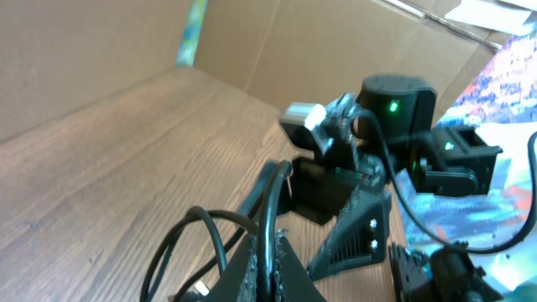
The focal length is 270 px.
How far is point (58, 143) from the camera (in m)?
0.489
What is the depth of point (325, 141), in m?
0.247
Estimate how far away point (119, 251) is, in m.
0.387
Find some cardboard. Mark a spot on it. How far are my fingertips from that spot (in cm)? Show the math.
Where the fingertips would meet: at (266, 247), depth ≈ 9.5 cm
Cardboard: at (336, 41), depth ≈ 80.6 cm
Ahead = object depth - fingertip depth = 80.6 - 9.5 = 71.1 cm
Right of the fingertips ≈ 20.1 cm
Down from the fingertips ≈ -35.9 cm
Distance = sqrt(ahead^2 + right^2 + down^2) = sqrt(71.1^2 + 20.1^2 + (-35.9)^2) = 82.1 cm
